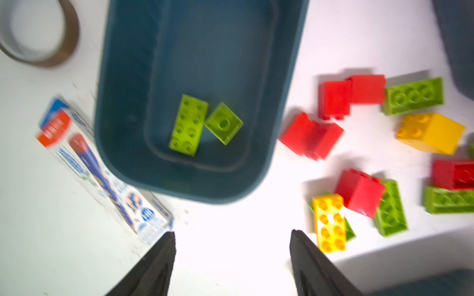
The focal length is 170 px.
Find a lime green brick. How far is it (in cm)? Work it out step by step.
Pixel: (223, 123)
Opposite edges: (212, 112), (234, 134)
Apparent size = sqrt((234 - 212)^2 + (134 - 112)^2) = 31 px
True size: about 3.4 cm
Depth = focal length * true size / apparent size = 170 * 3.4 / 31 = 18.6 cm
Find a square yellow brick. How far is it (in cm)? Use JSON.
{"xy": [428, 132], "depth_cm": 18.2}
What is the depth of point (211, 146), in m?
0.212
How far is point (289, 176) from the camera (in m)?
0.219
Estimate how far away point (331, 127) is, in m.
0.183
